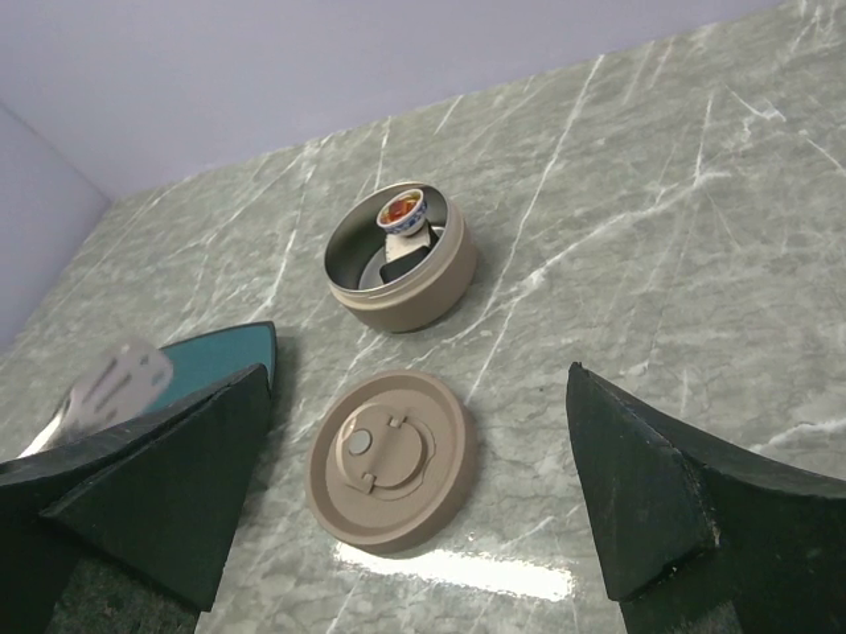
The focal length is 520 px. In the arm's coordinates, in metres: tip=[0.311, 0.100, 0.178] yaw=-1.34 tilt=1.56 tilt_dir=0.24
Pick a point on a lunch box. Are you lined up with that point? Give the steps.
Lunch box: at (403, 258)
Where the gripper would land, going straight down: (568, 537)
Gap right in the image ≈ -0.081 m
Gap up in the image ≈ 0.196 m
Image right, in the arm's axes = (cos(yaw), sin(yaw)) = (cos(-1.34), sin(-1.34)) = (0.229, -0.973)
Image up, in the arm's axes = (-sin(yaw), cos(yaw)) = (0.973, 0.229)
Move = gap right * image right + gap up * image up = -0.081 * (0.229, -0.973) + 0.196 * (0.973, 0.229) = (0.172, 0.124) m
New position = tip + move = (0.311, 0.100) + (0.172, 0.124) = (0.483, 0.224) m
Distance to move = sqrt(0.172^2 + 0.124^2) = 0.212 m
Lined up (within 0.02 m)? 0.212 >= 0.02, so no
